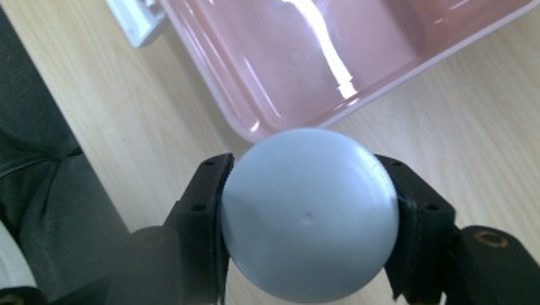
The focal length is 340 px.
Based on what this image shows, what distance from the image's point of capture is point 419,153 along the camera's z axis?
27.1 centimetres

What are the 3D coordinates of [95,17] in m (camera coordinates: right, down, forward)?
(-0.146, -0.113, 0.284)

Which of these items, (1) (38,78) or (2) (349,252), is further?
(1) (38,78)

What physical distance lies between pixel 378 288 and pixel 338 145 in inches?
9.54

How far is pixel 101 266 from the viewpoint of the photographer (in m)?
0.368

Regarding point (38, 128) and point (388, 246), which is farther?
point (38, 128)

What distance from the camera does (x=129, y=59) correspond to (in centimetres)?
28.4

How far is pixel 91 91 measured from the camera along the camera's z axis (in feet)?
0.948

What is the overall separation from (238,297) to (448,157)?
0.212 m

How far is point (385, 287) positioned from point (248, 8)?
255 mm

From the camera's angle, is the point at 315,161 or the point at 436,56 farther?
the point at 436,56

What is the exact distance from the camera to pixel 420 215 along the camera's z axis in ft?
0.238

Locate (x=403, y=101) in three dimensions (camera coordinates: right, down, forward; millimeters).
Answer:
(107, -40, 270)

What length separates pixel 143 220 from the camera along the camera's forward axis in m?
0.292

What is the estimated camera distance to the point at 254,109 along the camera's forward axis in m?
0.279

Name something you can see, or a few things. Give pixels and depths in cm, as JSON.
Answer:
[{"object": "small round pale grey-blue jar", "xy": [308, 212], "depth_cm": 7.7}]

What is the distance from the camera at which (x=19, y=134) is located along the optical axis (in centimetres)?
38.4

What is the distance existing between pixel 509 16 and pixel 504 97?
0.061 metres
